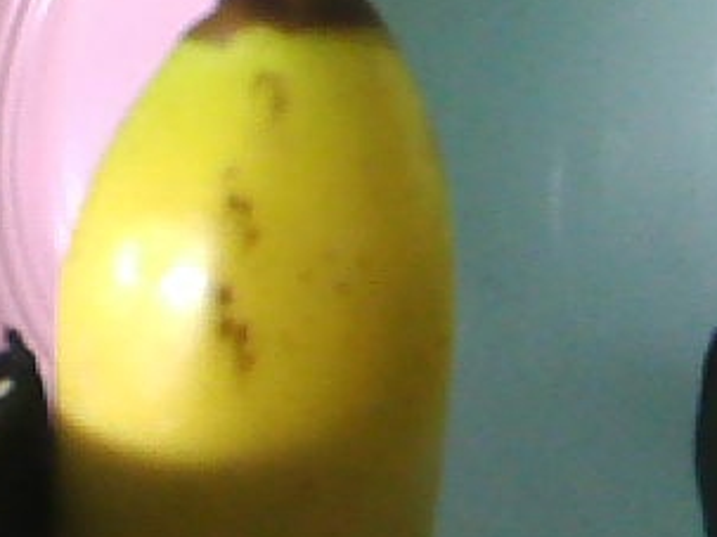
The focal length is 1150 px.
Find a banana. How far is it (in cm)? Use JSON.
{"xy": [259, 322], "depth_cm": 9.0}
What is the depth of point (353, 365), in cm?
9.2
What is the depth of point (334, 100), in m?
0.095
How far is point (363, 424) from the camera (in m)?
0.093
